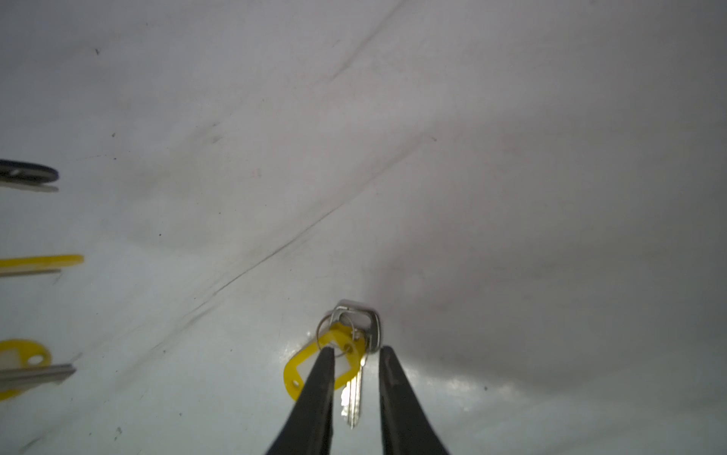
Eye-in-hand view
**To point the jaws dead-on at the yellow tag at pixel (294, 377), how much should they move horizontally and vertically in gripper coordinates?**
29mm to the left, 38mm down

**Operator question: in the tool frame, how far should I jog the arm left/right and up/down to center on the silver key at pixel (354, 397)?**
1mm to the right, 41mm down

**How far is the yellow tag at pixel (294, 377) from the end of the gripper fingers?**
Approx. 51mm

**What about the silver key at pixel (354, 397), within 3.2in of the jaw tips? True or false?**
True

